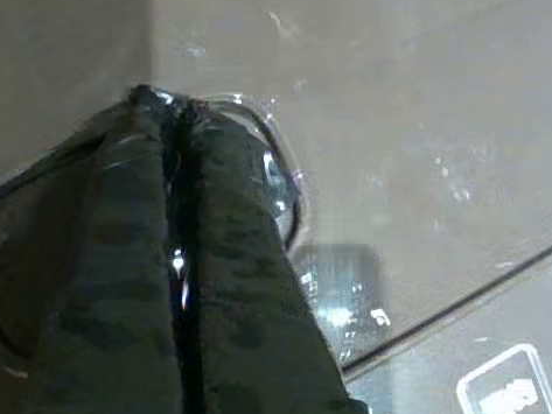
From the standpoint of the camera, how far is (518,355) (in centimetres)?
16.5

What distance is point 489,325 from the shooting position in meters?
0.163

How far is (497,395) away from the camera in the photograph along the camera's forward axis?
6.40 inches

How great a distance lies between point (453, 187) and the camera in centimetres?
16.3

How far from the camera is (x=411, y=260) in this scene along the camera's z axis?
157 millimetres

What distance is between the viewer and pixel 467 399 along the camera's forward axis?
159 millimetres
